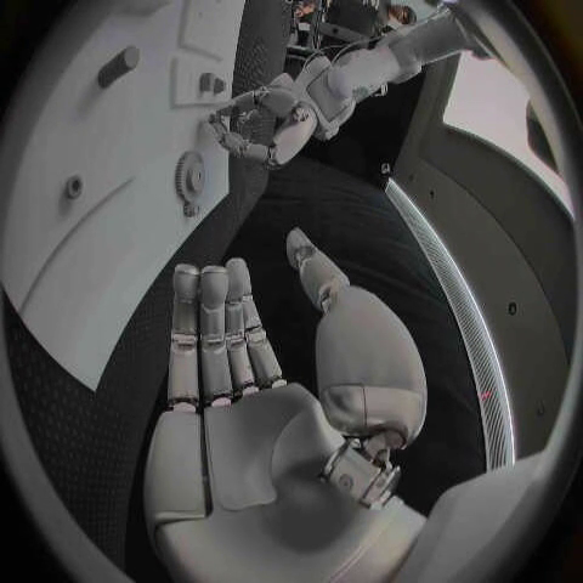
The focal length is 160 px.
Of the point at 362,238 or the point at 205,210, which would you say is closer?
the point at 205,210

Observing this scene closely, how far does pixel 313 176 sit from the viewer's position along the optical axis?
66.34 inches

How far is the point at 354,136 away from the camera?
1.737 meters

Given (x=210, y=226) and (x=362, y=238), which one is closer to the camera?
(x=210, y=226)

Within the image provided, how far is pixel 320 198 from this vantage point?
145.6 centimetres

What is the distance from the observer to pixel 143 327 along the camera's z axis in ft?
0.574

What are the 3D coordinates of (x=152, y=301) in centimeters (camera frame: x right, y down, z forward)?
(-19.5, 1.3, 18.8)

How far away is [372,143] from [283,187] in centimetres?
155.8

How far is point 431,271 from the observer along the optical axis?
49.78 inches

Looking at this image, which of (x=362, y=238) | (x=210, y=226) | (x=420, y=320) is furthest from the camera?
(x=362, y=238)

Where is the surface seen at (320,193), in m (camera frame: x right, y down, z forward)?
(0.331, -0.776, 1.505)

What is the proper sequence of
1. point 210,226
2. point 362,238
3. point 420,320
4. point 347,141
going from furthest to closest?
point 347,141 → point 362,238 → point 420,320 → point 210,226

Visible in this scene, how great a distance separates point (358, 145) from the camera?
5.922 feet

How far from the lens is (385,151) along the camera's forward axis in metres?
1.791

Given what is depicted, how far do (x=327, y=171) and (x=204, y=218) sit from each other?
201.2 cm

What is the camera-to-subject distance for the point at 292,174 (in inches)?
63.98

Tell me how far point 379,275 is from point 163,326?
1249 mm

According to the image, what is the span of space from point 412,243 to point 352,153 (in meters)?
1.301

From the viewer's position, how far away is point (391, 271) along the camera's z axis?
3.732ft

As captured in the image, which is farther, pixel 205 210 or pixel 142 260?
pixel 205 210

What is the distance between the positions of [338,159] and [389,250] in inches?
54.67

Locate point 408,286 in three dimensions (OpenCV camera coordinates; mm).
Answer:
(979, -30, 1100)

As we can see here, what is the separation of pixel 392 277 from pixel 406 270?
0.233 meters
